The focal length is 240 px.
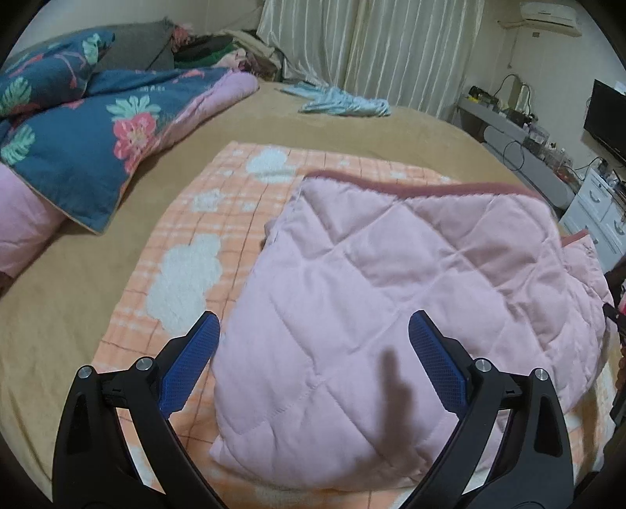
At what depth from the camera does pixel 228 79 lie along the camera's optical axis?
849 millimetres

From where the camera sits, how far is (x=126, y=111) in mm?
318

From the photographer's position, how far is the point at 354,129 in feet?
2.342

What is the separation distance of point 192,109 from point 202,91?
16.2cm

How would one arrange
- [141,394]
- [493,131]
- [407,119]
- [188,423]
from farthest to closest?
[493,131]
[407,119]
[188,423]
[141,394]

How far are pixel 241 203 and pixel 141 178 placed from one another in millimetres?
259

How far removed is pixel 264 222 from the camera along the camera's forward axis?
0.337 meters

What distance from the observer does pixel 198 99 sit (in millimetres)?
531

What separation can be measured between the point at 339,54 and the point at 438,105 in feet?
3.954

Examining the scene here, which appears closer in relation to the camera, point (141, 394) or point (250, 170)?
point (141, 394)

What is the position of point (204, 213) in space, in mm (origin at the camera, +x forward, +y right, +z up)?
(339, -164, 55)

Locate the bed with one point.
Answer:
(59, 313)

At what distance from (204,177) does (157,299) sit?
260mm

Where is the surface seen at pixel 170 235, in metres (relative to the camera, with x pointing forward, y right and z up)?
(0.302, -0.203, 0.020)

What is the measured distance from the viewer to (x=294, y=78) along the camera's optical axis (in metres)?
1.911

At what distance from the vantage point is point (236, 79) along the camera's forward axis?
87.6 centimetres

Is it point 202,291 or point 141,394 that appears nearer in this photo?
point 141,394

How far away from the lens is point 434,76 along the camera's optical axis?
1.825 m
